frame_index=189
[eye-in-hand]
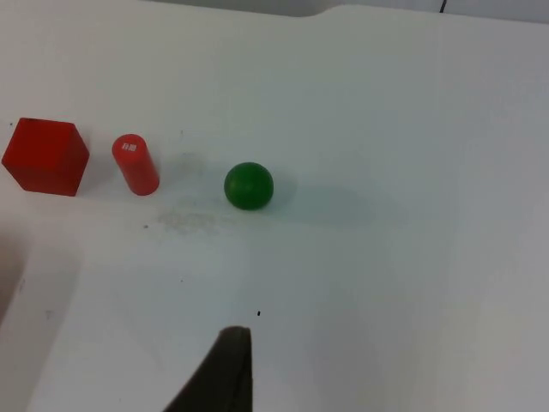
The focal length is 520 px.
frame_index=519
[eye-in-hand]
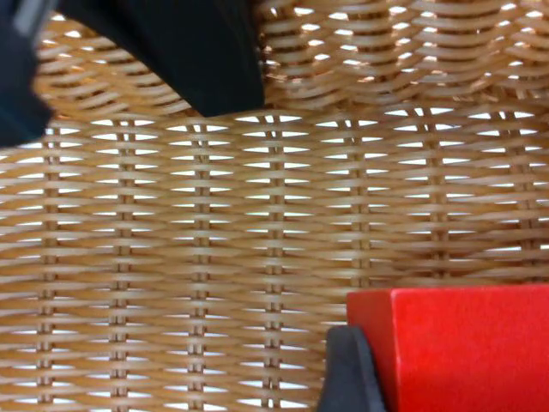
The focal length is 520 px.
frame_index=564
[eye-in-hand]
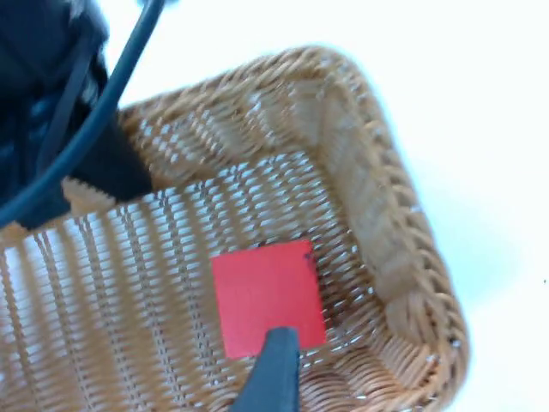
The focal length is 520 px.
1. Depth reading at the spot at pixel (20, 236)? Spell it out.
Forty-four centimetres.
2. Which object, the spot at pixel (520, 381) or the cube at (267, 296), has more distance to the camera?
The spot at pixel (520, 381).
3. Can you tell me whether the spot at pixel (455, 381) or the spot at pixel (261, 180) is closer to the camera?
The spot at pixel (455, 381).
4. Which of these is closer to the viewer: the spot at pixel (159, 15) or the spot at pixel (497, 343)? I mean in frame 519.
The spot at pixel (497, 343).
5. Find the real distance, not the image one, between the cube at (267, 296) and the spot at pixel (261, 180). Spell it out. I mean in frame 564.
Seventeen centimetres.
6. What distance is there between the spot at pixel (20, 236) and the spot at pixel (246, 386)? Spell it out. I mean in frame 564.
Forty-one centimetres.
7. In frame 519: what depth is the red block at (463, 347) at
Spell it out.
Nine centimetres.
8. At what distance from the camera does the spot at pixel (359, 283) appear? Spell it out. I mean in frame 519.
Eighteen centimetres.
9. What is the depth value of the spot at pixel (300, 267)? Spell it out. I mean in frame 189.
Forty-six centimetres.
